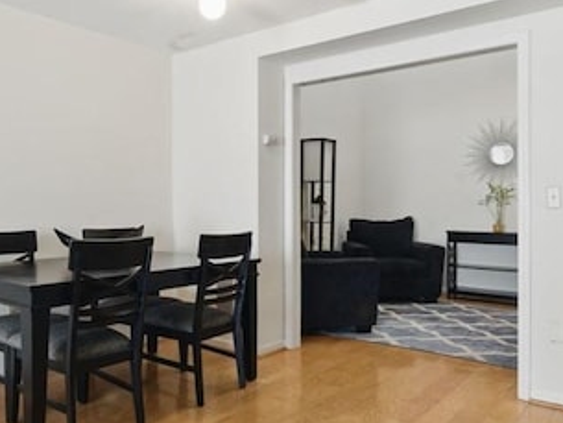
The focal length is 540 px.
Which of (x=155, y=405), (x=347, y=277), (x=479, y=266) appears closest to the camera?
(x=155, y=405)

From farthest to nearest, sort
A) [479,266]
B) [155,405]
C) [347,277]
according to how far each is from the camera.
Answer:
[479,266] > [347,277] > [155,405]

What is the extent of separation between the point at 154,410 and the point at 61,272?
2.88 feet

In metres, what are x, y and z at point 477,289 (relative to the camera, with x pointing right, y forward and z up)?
(2.12, 6.46, -0.86)

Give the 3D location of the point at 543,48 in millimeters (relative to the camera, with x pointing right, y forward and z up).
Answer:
(1358, 3101, 862)

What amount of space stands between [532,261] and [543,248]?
0.09 metres

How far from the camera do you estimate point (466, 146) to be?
6.79m

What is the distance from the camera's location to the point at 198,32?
3.83 meters

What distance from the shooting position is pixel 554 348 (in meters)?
3.13

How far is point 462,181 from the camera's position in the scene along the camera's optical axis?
6.78 metres

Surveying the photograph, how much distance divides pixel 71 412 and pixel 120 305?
0.51 m

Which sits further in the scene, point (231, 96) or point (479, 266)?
point (479, 266)

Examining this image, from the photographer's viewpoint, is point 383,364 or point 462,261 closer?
point 383,364

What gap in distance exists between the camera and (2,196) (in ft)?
10.3

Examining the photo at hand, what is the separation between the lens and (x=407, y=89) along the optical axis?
719 cm

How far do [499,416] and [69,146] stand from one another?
9.72ft

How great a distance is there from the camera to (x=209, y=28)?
375 centimetres

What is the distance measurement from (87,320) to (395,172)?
5.48 meters

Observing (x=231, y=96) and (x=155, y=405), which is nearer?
(x=155, y=405)

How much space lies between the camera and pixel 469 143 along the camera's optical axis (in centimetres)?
677

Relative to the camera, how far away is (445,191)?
22.6 feet

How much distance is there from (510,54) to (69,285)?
5862mm

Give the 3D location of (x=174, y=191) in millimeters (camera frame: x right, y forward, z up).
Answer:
(-885, 4348, 166)
